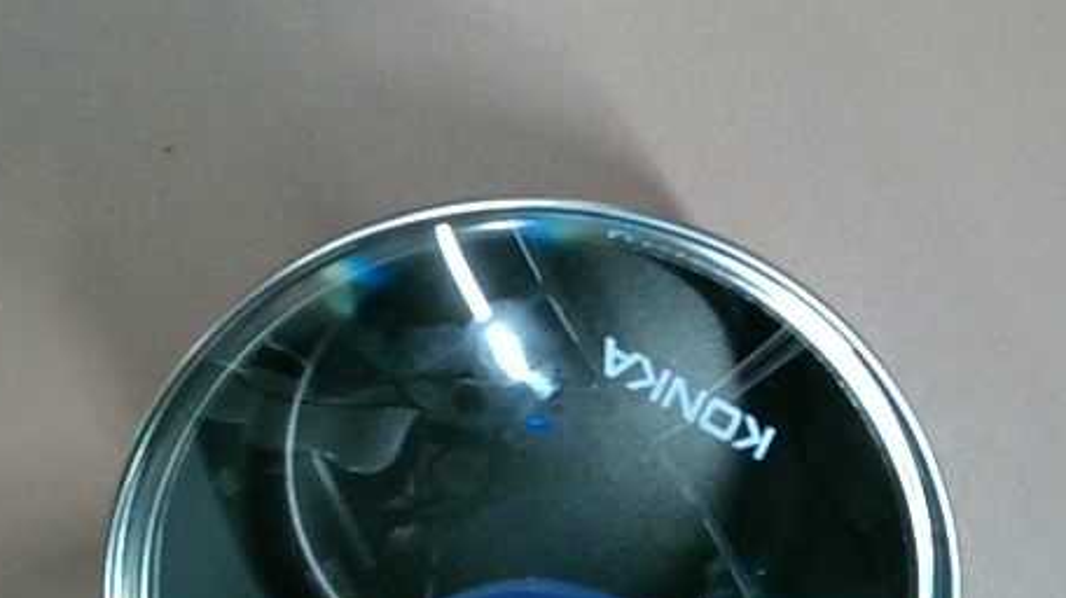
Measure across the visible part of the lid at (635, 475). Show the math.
Physical size ≈ 15.4 cm
Edges: (128, 471), (937, 478)
Size in pixels = √((937 - 128)² + (478 - 471)²) = 809 px
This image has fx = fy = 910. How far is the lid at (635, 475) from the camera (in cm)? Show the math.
Depth = focal length · physical size / size in pixels = 910 · 15.4 / 809 = 17.3 cm
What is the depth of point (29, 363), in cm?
25.1
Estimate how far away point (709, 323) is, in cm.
18.2
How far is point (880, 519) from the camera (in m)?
0.181
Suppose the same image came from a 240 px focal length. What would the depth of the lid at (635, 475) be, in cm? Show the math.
Depth = focal length · physical size / size in pixels = 240 · 15.4 / 809 = 4.6 cm
